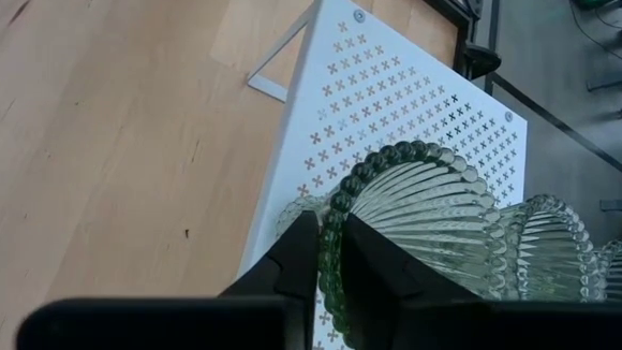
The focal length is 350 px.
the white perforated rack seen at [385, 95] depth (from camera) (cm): 23.9
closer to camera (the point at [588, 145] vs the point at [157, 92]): point at [157, 92]
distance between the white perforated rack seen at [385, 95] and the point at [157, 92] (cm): 20.4
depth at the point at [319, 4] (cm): 22.1
